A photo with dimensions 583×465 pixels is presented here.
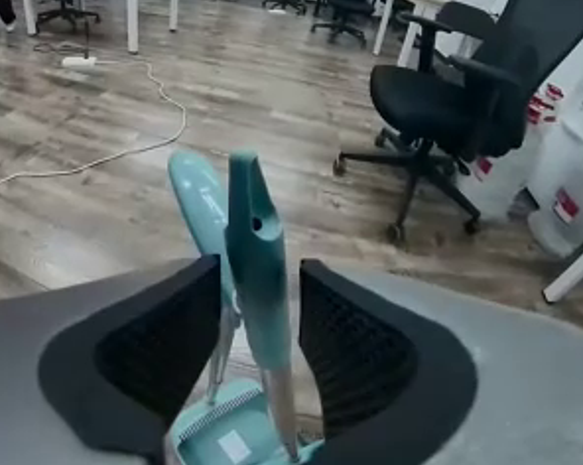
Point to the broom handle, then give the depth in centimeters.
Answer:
[253,211], 10.7 centimeters

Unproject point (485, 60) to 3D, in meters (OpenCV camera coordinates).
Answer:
(0.831, -0.634, 0.977)

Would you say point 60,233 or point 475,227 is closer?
point 60,233

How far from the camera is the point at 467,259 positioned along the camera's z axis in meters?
1.142

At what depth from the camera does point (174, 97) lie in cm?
142.8

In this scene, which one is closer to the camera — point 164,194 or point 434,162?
point 164,194

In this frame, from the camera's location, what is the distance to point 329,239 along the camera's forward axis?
3.562 ft

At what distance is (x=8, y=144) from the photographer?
3.058ft

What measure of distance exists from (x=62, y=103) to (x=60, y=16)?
1.693 meters

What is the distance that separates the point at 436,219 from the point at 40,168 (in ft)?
5.353

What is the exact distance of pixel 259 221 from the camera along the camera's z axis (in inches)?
4.33

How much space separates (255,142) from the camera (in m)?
1.334

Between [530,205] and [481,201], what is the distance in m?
0.453

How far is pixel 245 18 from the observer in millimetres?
2721

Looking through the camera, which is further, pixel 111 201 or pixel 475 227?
pixel 475 227

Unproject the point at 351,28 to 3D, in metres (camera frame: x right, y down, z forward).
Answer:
(0.737, -2.190, 2.736)

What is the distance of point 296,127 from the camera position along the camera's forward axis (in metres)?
1.482

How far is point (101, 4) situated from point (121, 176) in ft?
10.230
